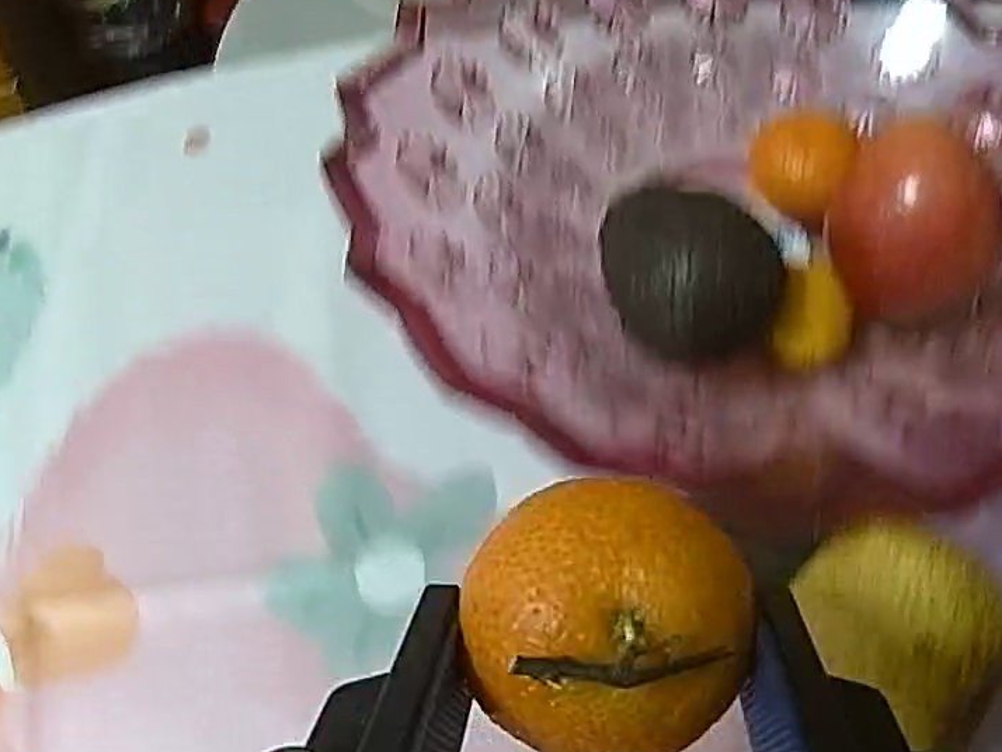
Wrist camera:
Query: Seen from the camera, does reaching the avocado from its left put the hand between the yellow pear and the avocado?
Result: No
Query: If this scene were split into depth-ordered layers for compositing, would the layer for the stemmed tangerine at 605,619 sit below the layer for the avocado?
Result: No
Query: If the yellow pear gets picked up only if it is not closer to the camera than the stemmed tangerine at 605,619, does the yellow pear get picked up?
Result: Yes
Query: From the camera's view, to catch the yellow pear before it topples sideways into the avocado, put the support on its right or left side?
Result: Left
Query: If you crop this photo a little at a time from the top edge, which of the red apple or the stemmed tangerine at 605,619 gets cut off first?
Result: The red apple
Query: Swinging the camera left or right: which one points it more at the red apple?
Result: Right
